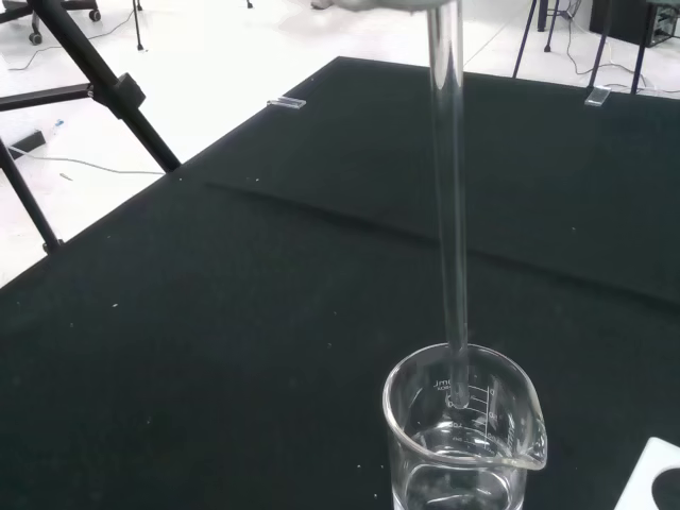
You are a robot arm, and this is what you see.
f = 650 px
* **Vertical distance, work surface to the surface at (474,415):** 5.7 centimeters
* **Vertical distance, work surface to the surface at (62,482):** 0.0 centimeters
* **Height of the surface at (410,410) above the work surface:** 7.4 centimeters
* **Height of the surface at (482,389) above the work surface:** 7.7 centimeters
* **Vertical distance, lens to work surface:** 32.5 centimeters
